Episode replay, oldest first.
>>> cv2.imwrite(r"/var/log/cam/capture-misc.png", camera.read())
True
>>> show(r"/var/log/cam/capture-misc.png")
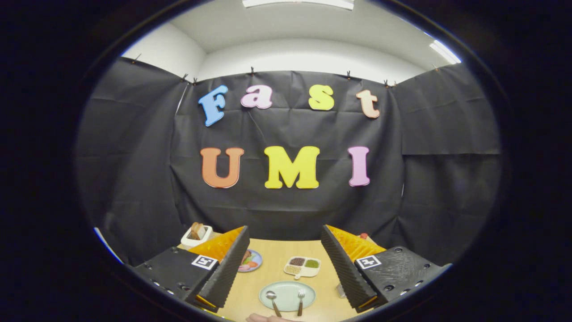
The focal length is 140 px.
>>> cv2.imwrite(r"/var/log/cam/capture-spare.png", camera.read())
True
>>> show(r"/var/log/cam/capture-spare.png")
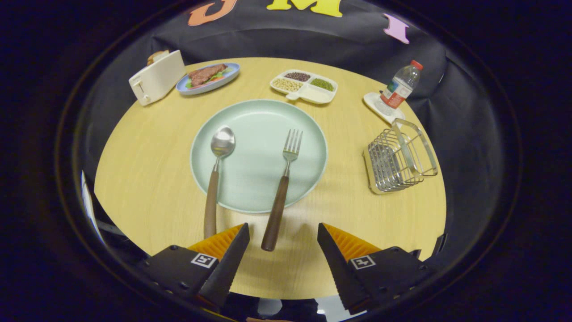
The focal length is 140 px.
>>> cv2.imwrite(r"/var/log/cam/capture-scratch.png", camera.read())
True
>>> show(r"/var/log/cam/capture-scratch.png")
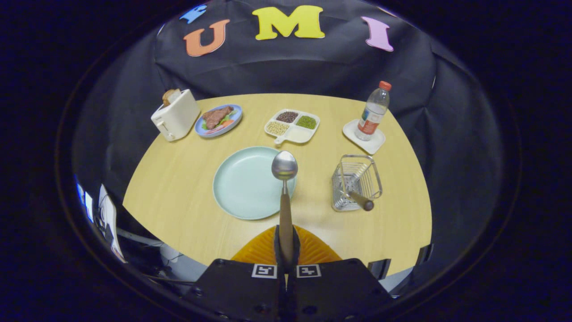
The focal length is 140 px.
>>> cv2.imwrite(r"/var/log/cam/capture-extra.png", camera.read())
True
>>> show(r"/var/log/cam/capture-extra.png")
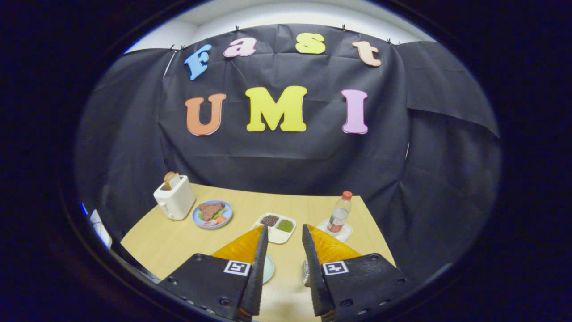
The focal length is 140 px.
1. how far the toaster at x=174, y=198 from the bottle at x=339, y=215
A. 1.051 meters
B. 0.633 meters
B
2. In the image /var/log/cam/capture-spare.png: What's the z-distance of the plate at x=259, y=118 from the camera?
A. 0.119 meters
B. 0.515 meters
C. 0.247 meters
C
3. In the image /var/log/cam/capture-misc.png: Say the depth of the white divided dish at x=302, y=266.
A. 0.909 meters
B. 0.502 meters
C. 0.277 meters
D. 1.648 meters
B
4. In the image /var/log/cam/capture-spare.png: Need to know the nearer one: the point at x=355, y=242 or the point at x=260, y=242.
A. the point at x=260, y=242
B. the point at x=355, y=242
B
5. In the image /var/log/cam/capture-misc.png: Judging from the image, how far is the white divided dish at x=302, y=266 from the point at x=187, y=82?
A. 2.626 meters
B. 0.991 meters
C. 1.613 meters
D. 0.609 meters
C
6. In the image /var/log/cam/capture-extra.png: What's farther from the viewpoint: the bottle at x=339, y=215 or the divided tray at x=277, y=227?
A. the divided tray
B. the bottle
A
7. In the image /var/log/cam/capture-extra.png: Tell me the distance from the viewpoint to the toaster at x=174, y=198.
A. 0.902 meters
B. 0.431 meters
B
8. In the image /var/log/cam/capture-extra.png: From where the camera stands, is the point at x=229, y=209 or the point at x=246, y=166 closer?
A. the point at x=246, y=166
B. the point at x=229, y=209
B
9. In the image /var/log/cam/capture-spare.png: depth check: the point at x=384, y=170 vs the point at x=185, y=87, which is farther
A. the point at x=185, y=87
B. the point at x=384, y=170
A
